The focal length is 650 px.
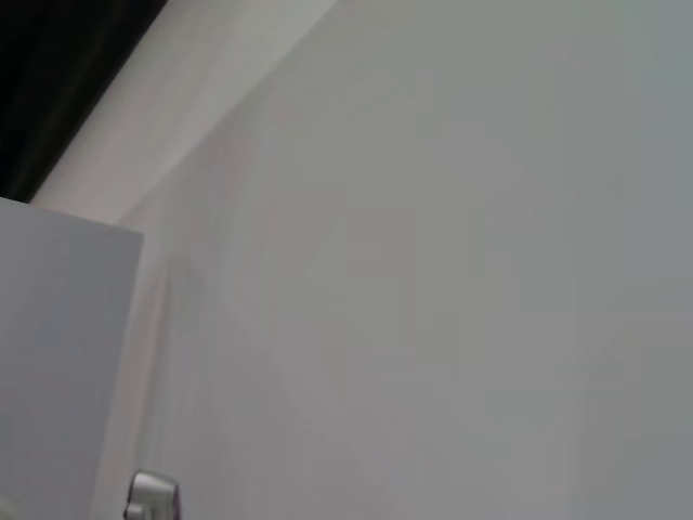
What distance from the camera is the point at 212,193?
1.489 m

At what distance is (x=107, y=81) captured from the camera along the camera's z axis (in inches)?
116.74

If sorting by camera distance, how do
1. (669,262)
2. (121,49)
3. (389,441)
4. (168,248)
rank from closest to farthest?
(669,262) < (389,441) < (168,248) < (121,49)

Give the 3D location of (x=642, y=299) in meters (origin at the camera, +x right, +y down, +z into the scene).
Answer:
(0.251, 0.033, 0.574)

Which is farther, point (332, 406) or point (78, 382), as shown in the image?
point (78, 382)

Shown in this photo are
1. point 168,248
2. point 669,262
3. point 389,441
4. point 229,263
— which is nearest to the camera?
point 669,262

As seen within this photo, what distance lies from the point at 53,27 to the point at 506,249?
3.307 meters

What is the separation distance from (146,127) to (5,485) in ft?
3.849

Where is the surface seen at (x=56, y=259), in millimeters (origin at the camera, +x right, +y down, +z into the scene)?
(-700, -5, 1560)

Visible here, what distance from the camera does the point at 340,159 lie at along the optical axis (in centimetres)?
104.9

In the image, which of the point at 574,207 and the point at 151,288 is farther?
the point at 151,288

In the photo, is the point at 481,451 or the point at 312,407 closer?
the point at 481,451

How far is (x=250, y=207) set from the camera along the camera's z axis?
1.296 metres

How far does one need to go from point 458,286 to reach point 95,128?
8.198ft

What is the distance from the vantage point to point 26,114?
3.745 meters

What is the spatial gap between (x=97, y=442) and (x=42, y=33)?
102.11 inches

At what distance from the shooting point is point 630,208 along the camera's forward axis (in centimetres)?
60.5

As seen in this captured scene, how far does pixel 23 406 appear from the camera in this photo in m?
1.450

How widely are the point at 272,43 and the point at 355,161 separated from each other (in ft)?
1.784

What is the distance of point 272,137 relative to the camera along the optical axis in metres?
1.295

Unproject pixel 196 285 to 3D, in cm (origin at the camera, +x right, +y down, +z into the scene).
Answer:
(-34.2, 5.2, 142.9)

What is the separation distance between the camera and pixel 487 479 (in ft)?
2.193

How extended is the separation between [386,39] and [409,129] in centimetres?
20.0
